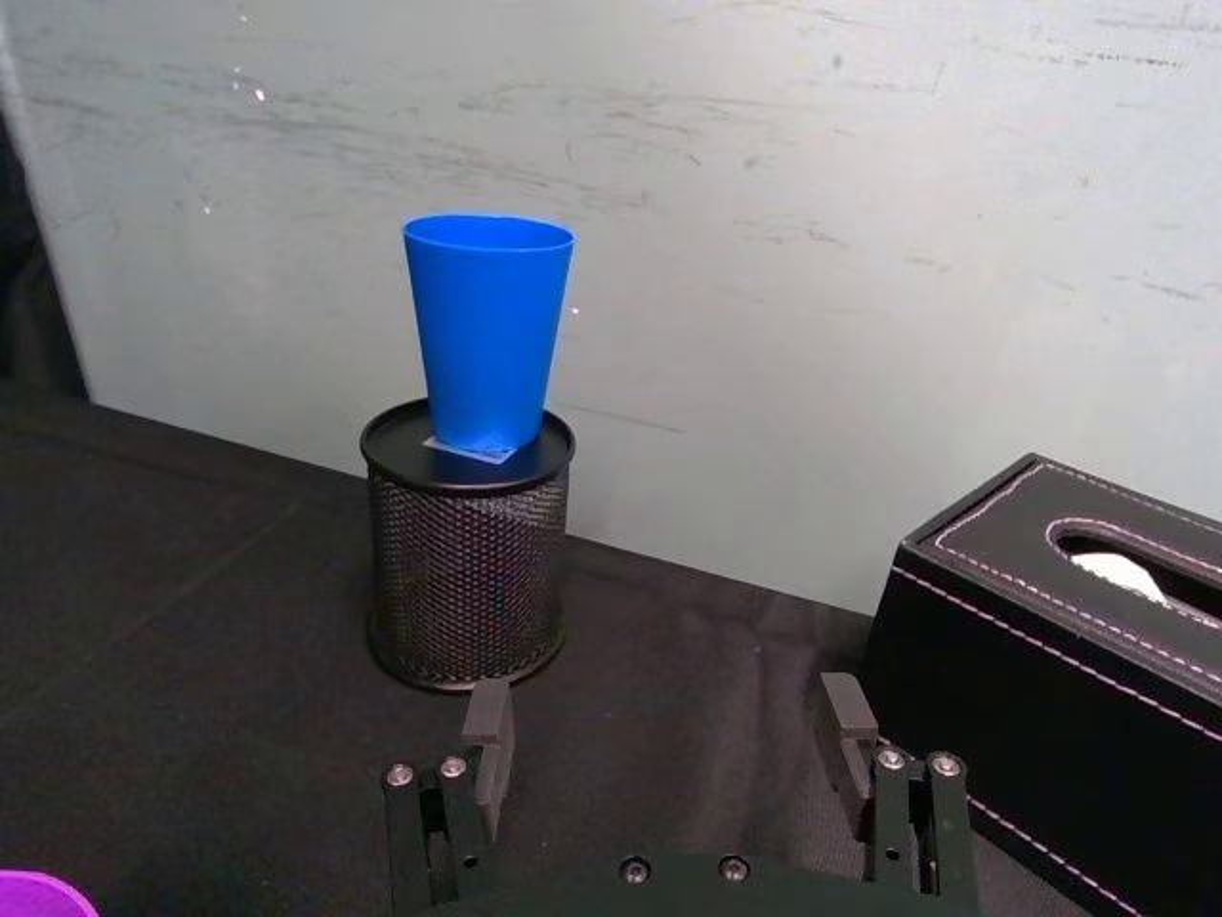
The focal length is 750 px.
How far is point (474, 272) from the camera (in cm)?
25.7
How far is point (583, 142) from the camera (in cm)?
58.7
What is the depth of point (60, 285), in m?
0.87
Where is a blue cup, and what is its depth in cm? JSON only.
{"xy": [489, 276], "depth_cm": 25.7}
